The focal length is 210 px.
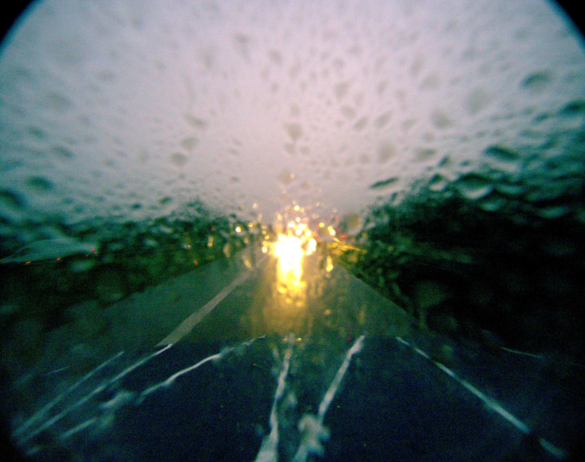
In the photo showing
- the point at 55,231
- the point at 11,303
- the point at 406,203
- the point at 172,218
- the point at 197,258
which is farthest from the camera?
the point at 172,218

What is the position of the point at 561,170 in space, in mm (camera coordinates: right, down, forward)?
(24405, -5747, 18747)

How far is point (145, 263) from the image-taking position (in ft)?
45.4

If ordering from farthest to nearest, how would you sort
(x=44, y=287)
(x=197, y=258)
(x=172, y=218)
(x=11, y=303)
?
1. (x=172, y=218)
2. (x=197, y=258)
3. (x=44, y=287)
4. (x=11, y=303)

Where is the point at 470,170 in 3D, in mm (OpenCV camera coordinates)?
(27201, -9566, 31510)

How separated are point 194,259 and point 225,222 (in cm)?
1194

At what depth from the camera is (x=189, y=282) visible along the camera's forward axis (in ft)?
24.5

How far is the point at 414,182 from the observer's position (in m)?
42.4

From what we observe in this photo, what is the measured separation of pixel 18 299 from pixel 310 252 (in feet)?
44.3

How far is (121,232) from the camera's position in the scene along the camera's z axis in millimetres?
34362

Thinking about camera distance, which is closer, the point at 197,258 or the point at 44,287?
the point at 44,287

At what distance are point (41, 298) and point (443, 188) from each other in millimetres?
45838

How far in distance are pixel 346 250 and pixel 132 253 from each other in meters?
29.0

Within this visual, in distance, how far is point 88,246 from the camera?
22.0 meters

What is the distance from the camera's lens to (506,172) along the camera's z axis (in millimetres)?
28684

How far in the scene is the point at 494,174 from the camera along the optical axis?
30223mm

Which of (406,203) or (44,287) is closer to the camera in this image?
(44,287)

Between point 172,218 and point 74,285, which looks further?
point 172,218

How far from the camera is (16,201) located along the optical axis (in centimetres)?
2800

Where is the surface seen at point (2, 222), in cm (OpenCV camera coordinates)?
(-3657, -129, 2578)

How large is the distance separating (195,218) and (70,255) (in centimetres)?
2475

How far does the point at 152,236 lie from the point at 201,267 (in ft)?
98.8

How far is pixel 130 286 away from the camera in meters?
7.27
